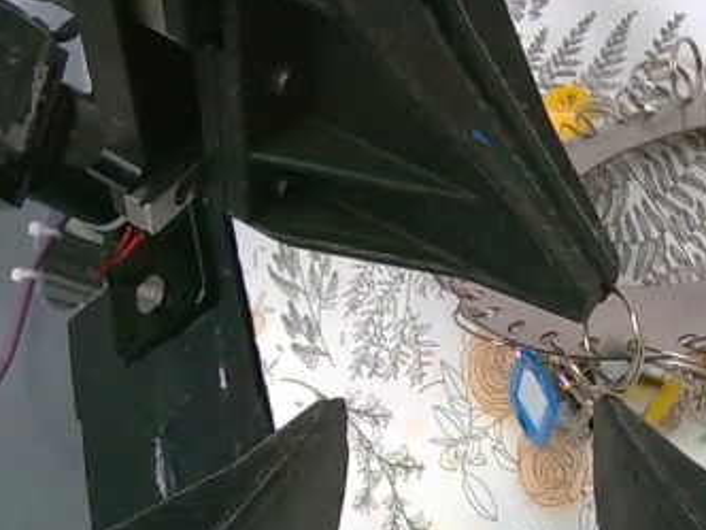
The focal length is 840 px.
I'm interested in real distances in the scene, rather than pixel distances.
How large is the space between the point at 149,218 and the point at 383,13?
0.067 meters

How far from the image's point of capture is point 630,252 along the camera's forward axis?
277 millimetres

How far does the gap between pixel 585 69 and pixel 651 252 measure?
0.270 feet

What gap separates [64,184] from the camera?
1.424 ft

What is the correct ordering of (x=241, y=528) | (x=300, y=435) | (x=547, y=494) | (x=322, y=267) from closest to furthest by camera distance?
(x=241, y=528), (x=300, y=435), (x=547, y=494), (x=322, y=267)

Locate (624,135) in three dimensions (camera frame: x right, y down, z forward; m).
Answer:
(0.097, -0.047, 0.293)

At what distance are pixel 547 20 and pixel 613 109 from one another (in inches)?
2.23

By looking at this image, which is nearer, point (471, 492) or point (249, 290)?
point (471, 492)

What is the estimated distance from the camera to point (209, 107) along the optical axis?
16.8 cm

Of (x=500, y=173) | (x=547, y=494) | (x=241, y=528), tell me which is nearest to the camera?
(x=241, y=528)

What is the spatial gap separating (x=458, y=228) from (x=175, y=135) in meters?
0.061

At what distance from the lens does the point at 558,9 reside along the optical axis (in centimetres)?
33.3

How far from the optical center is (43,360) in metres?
0.504

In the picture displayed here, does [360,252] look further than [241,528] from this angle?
Yes

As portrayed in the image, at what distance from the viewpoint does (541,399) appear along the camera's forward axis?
0.264m

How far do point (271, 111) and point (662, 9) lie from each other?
194 mm

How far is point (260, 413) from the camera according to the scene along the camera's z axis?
0.376 metres

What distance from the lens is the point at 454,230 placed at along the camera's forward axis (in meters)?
0.181

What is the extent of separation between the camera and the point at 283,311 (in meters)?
0.382

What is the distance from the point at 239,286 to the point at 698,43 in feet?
0.772

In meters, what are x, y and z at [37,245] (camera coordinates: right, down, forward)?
(-0.192, -0.011, 0.548)

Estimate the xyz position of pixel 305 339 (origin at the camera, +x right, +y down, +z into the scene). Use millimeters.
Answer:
(-20, 32, 367)

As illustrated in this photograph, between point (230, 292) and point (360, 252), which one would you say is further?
point (230, 292)
